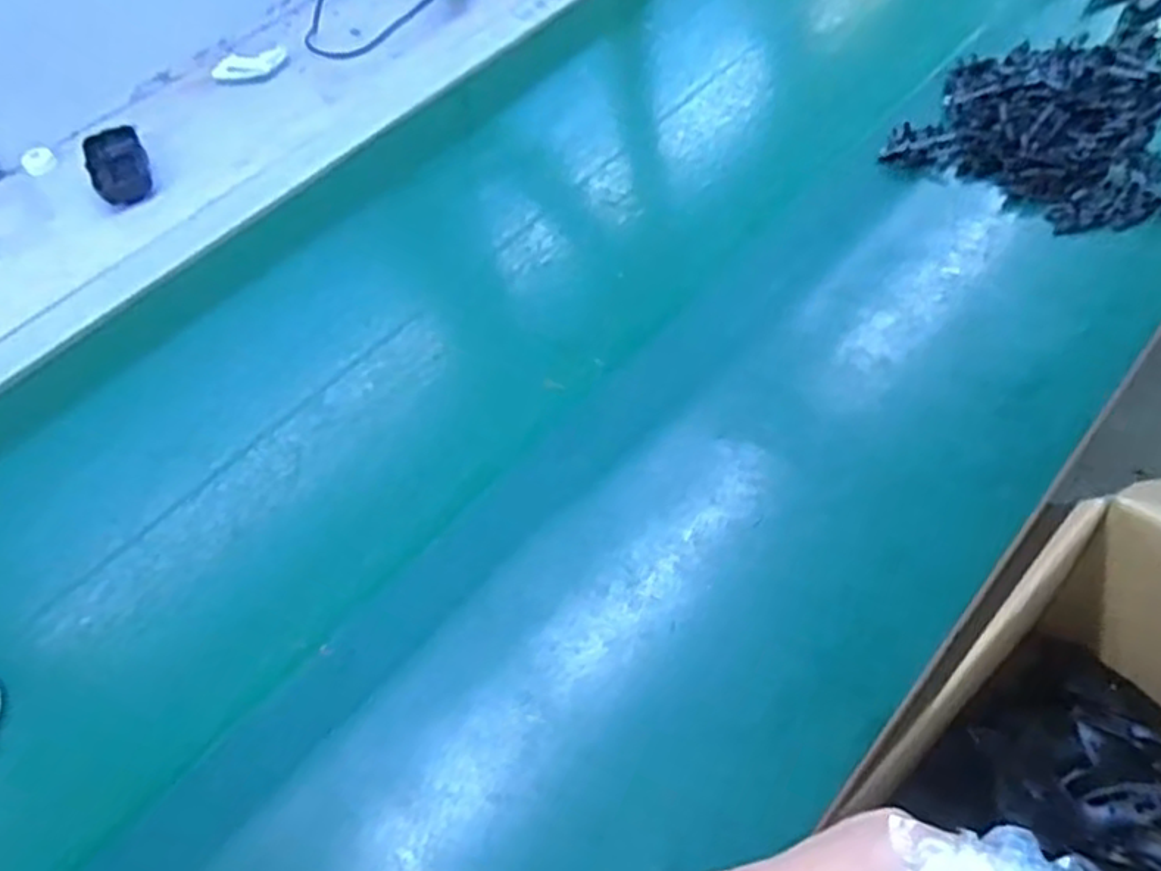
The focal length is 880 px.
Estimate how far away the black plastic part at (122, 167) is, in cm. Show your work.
Endpoints: (104, 129), (133, 206)
Physical size: about 8.0 cm
Apparent size = sqrt((133 - 104)^2 + (206 - 129)^2) = 82 px
Depth = focal length * physical size / apparent size = 880 * 8.0 / 82 = 85.9 cm
